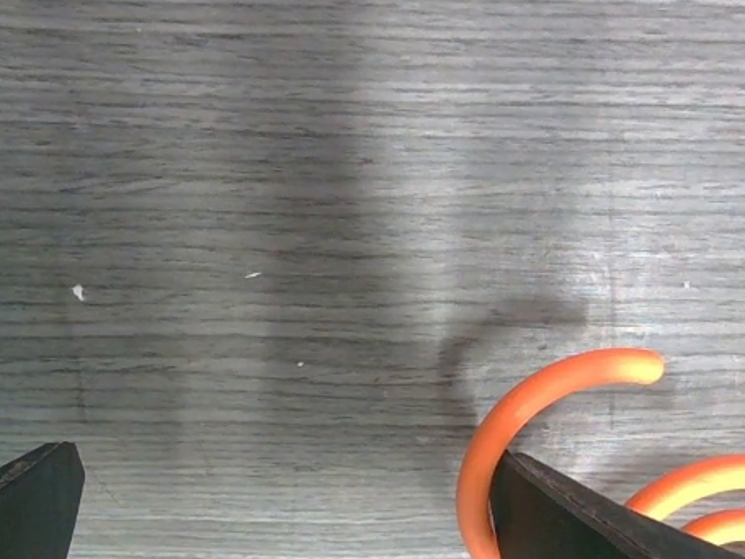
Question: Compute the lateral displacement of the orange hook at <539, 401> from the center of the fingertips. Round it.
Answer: 2 inches to the right

